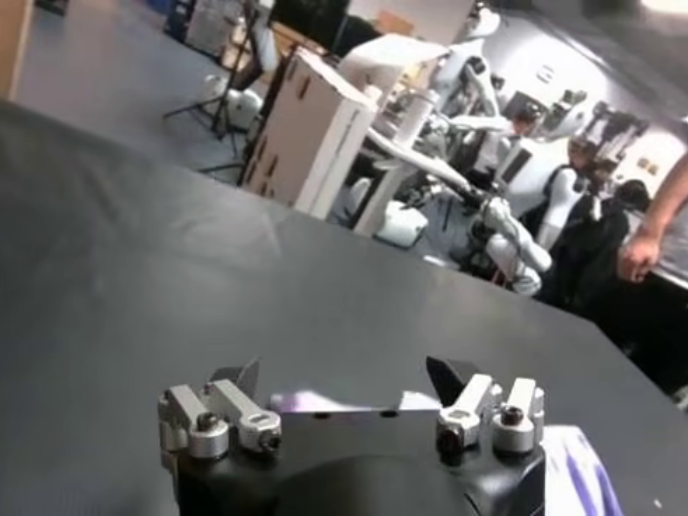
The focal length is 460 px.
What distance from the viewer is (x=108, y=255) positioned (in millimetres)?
352

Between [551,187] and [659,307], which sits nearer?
[659,307]

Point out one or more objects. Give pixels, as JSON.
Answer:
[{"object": "T-shirt", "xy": [315, 404]}]

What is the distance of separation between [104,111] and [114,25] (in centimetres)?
267.7

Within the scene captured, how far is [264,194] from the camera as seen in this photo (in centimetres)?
169.5

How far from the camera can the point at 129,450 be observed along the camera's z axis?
0.770 feet

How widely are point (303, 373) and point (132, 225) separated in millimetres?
202

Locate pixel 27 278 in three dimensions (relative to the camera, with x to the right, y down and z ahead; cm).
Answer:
(-21.0, 1.3, 29.4)

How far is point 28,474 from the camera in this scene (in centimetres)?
20.2

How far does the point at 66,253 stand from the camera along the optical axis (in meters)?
0.332

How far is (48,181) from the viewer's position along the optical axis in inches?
15.45

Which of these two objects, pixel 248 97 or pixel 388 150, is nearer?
pixel 388 150

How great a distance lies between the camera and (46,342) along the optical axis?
0.262 m

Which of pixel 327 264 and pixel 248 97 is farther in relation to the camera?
pixel 248 97

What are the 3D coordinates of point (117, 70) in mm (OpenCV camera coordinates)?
(-1781, -1463, 3520)

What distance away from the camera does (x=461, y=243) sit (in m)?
3.935

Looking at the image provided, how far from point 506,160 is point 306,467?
219.2cm

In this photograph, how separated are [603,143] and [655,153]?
4.076m
